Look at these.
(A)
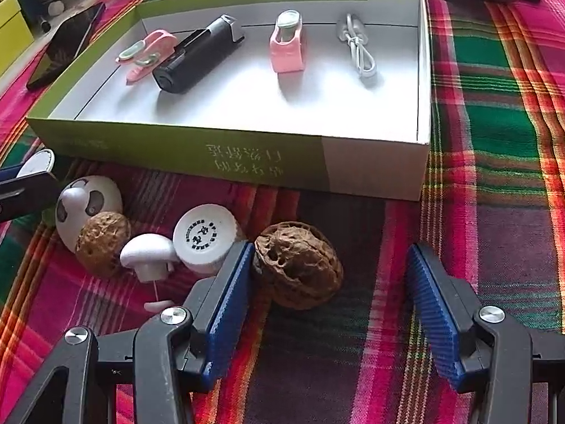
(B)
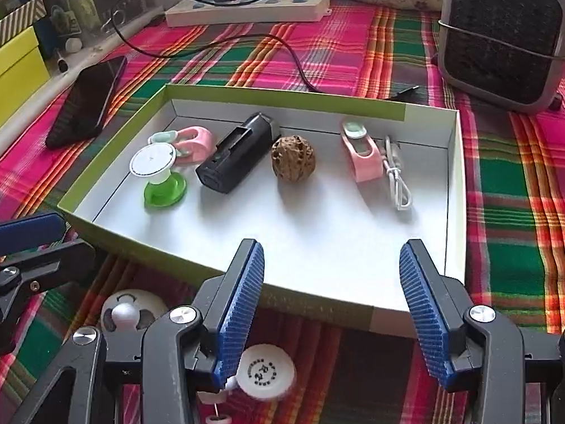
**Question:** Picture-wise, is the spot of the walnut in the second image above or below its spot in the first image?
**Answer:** Above.

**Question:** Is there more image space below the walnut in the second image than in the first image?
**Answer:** Yes.

